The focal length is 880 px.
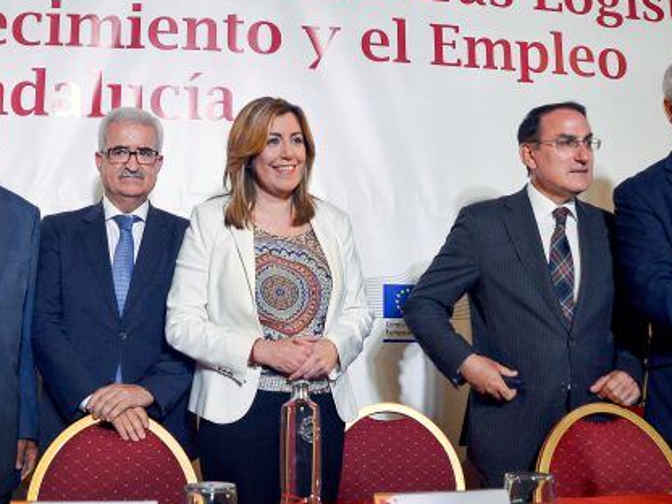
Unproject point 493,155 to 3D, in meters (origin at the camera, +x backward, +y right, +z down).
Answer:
(-3.52, 0.61, -0.38)

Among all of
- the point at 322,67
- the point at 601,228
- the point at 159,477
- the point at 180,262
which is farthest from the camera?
the point at 322,67

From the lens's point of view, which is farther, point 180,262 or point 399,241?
point 399,241

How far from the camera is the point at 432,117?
3479mm

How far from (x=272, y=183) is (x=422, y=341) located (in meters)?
0.65

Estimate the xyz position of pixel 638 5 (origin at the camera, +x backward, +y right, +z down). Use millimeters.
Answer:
(-3795, 1255, -1029)

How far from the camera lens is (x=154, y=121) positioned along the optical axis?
2698mm

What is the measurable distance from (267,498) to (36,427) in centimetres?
75

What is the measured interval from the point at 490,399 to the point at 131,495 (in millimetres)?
1134

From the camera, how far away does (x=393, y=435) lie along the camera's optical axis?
220cm

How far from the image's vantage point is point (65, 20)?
10.4ft

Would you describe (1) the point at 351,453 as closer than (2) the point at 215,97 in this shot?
Yes

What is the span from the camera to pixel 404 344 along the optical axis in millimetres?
3353

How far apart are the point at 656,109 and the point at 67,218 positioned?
2.46 metres

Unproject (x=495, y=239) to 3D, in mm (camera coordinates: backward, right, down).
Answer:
(-2685, 472, -37)

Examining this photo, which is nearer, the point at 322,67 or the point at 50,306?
the point at 50,306

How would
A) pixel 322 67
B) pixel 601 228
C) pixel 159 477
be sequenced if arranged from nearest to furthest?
pixel 159 477, pixel 601 228, pixel 322 67

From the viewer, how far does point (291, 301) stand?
226 cm

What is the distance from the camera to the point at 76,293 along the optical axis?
2.45 meters

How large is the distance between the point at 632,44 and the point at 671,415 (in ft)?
6.02

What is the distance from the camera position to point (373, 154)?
3414 millimetres

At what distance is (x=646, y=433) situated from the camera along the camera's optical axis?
221cm

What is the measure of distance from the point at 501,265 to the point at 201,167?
121 centimetres
